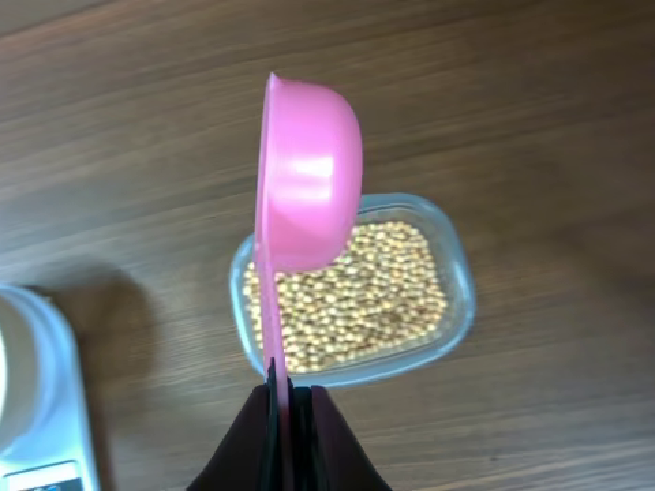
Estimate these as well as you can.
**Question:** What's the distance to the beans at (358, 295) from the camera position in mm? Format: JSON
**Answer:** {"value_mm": 328}

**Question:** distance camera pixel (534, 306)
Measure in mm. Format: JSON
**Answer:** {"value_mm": 364}

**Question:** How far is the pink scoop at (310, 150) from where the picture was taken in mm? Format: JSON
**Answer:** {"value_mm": 126}

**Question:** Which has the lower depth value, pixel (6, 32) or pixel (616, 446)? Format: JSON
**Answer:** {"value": "pixel (616, 446)"}

